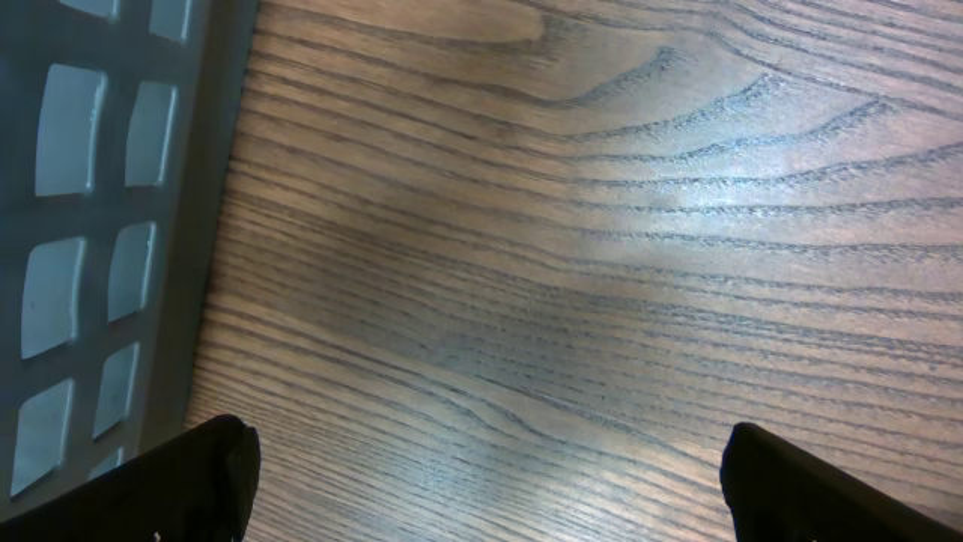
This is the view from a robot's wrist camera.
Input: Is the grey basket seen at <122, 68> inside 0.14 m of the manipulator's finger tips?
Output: yes
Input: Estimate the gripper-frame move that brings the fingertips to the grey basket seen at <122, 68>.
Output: 0.077 m left, 0.066 m up, 0.042 m forward
